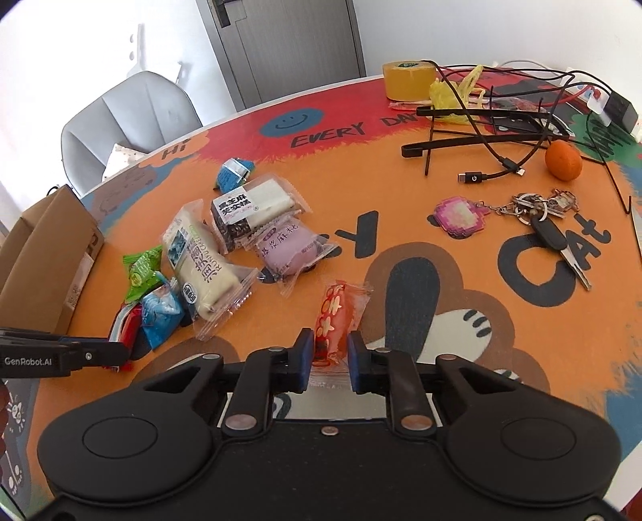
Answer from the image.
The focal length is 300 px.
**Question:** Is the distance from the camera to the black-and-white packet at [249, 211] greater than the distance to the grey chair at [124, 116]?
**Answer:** No

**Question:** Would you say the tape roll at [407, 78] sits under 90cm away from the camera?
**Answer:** Yes

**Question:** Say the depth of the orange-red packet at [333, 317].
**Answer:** 14.3cm.

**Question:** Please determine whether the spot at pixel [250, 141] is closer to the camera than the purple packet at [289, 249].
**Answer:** No

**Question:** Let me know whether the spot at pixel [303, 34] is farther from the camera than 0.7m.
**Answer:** Yes

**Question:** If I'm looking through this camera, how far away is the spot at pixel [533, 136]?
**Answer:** 27.1cm.

